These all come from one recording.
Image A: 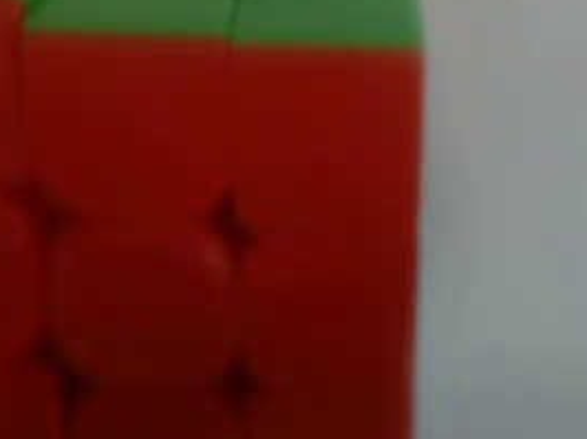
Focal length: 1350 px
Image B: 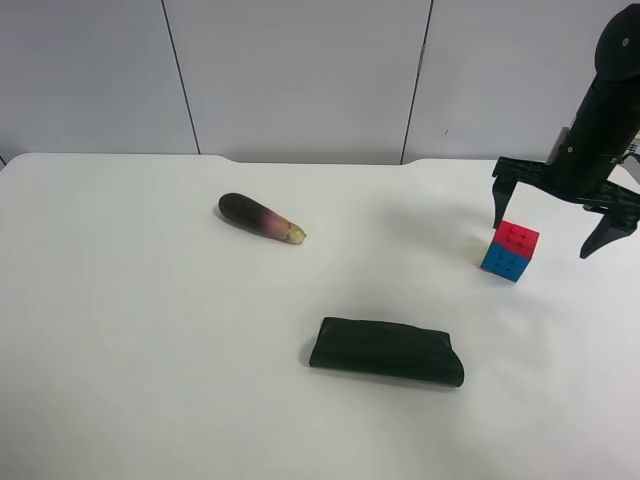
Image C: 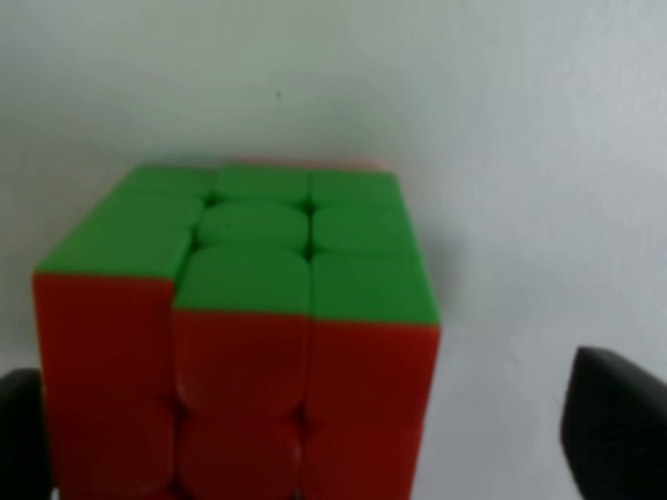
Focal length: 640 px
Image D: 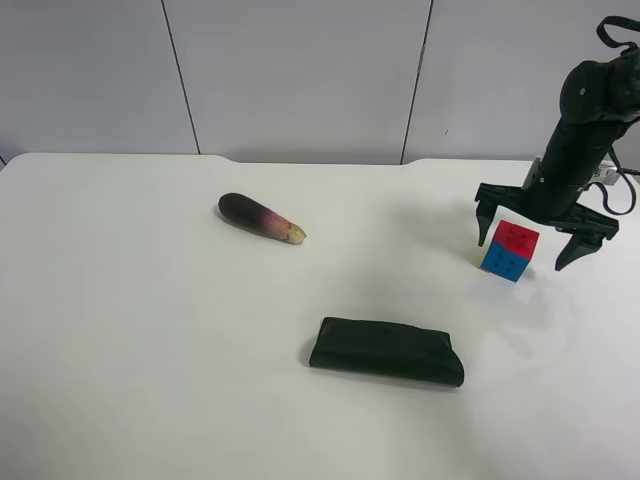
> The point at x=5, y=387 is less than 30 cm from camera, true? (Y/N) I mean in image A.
Y
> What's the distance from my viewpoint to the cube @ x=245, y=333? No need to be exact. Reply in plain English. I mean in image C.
Approximately 9 cm.
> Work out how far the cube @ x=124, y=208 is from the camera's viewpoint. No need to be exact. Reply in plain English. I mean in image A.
It's roughly 13 cm from the lens.
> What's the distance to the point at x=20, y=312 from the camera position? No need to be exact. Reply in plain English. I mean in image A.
Looks like 14 cm.
